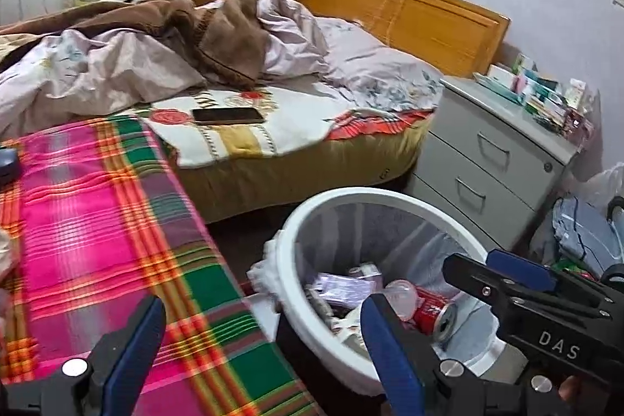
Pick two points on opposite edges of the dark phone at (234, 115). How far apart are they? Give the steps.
True span ≈ 15.8 cm
Opposite edges: (193, 116), (262, 115)
Apparent span = sqrt((262 - 193)^2 + (116 - 115)^2) = 69 px
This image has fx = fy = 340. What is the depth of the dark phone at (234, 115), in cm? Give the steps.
Distance from the camera = focal length * true span / apparent span = 340 * 15.8 / 69 = 77.9 cm
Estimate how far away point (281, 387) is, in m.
0.199
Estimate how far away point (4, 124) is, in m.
0.475
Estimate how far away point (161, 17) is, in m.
0.769
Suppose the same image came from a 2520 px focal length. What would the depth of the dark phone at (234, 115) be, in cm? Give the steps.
Distance from the camera = focal length * true span / apparent span = 2520 * 15.8 / 69 = 577.0 cm
